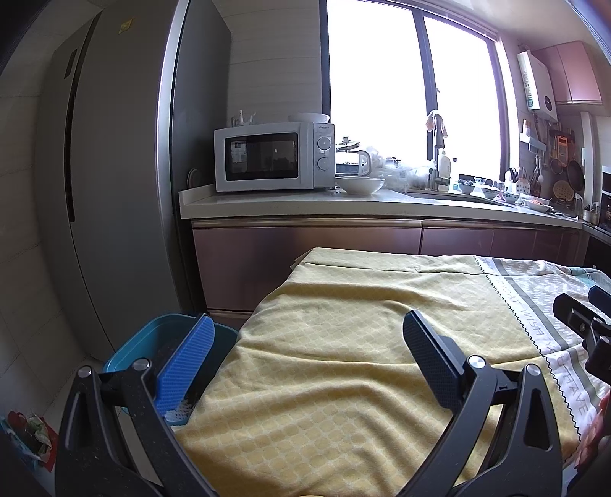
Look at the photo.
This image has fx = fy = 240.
- sensor-to-yellow patterned cloth at (344, 363) distance: 203 millimeters.
- the white bowl at (361, 185) depth value: 778 millimeters.
- depth to the teal bin at (134, 348): 274 millimeters.
- far object the microwave at (273, 157) vs the tall grey fridge at (115, 191): The microwave.
- the point at (272, 139) observed depth: 768 millimeters.
- less depth (the point at (337, 106) vs the point at (207, 279)): The point at (207, 279).
